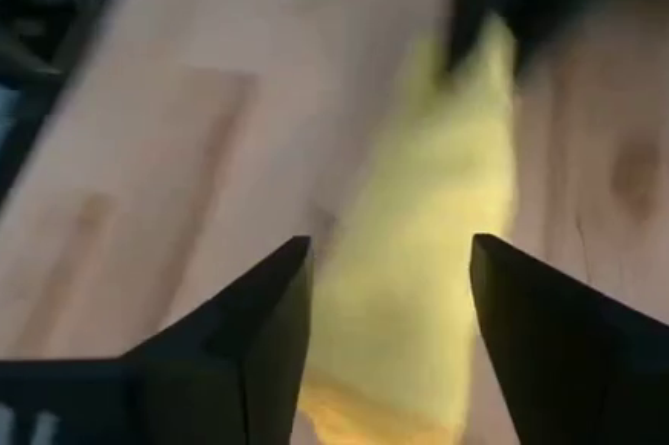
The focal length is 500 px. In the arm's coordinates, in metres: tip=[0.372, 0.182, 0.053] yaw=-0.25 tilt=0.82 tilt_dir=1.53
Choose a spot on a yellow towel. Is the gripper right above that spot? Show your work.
Yellow towel: pixel (388, 375)
Going straight down, the gripper lands at: (417, 305)
Error right in the picture ≈ -0.011 m
Error up in the picture ≈ -0.021 m
Picture right, in the arm's axes = (cos(yaw), sin(yaw)) = (cos(-0.25), sin(-0.25)) = (0.969, -0.247)
Picture up, in the arm's axes = (-sin(yaw), cos(yaw)) = (0.247, 0.969)
Move = error right × picture right + error up × picture up = -0.011 × (0.969, -0.247) + (-0.021) × (0.247, 0.969) = (-0.016, -0.018) m
Target = tip + move = (0.372, 0.182) + (-0.016, -0.018) = (0.356, 0.164) m
Length of the move = √((-0.016)² + (-0.018)²) = 0.024 m
Lined up (within 0.02 m)? 0.024 ≥ 0.02, so no
